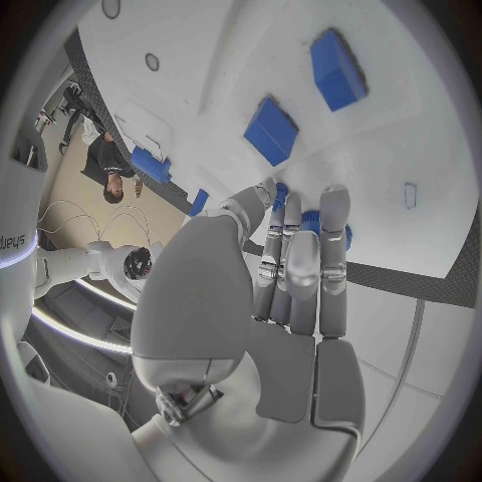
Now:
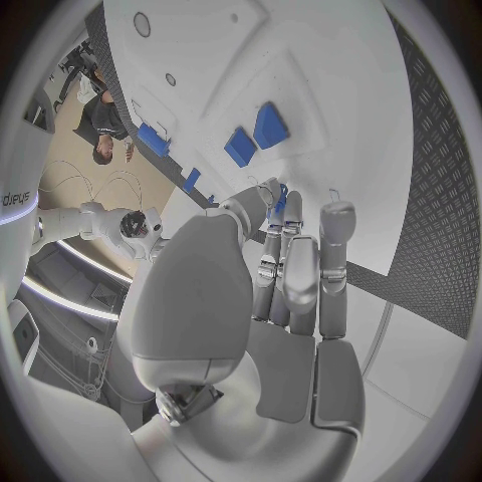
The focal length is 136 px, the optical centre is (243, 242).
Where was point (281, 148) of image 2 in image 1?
[341, 121]
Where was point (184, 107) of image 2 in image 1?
[176, 102]
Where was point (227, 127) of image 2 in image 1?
[243, 108]
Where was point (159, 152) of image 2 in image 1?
[158, 177]
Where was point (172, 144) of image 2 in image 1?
[172, 166]
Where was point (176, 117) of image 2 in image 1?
[170, 126]
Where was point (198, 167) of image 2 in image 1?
[205, 187]
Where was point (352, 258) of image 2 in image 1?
[406, 264]
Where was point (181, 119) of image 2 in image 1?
[176, 127]
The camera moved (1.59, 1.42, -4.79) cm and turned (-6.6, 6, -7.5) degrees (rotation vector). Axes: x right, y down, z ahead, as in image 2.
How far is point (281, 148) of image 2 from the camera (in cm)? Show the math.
Same point in image 1: (341, 121)
Lens distortion: too large to triangulate
Depth by eye ≈ 8.9 cm
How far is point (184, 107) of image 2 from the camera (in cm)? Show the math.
Same point in image 1: (176, 102)
Lens distortion: too large to triangulate
Depth by eye ≈ 10.5 cm
